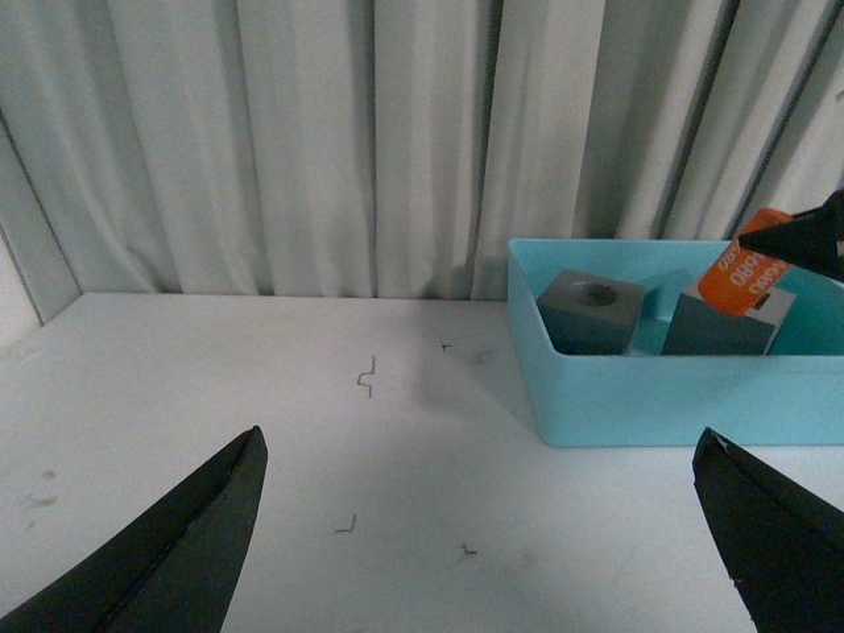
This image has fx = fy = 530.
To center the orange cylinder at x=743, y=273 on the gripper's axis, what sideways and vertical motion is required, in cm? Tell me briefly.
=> Shift 22.8 centimeters right and 9.1 centimeters down.
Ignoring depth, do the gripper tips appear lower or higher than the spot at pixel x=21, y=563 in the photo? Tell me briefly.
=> In the photo, the gripper tips appear higher than the spot at pixel x=21, y=563.
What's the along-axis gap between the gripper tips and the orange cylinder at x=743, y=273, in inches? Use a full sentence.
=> The axial distance from the jaws to the orange cylinder at x=743, y=273 is 10.8 inches.
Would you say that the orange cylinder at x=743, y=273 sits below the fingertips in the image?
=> No.
